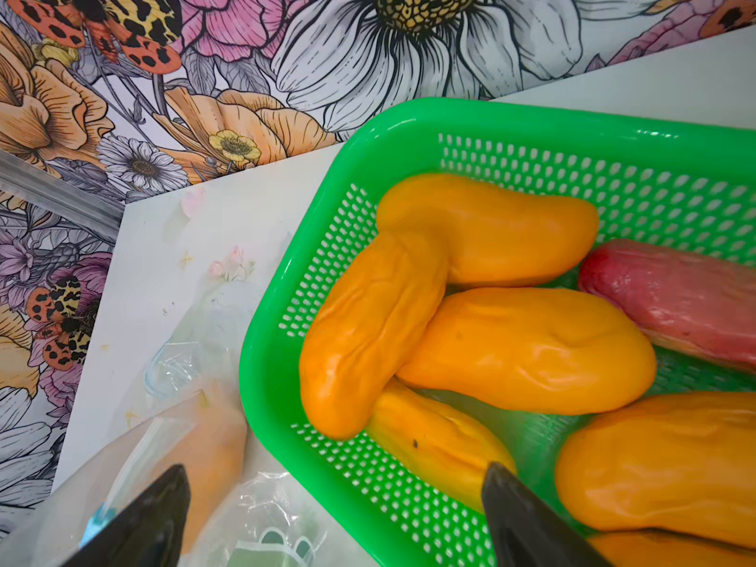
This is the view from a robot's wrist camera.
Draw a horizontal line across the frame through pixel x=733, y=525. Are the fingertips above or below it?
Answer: Above.
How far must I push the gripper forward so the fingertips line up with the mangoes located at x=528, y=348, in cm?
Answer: Roughly 10 cm.
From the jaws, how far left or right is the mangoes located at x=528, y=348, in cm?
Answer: Right 12 cm.
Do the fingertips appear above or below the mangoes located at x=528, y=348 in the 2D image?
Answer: Below.
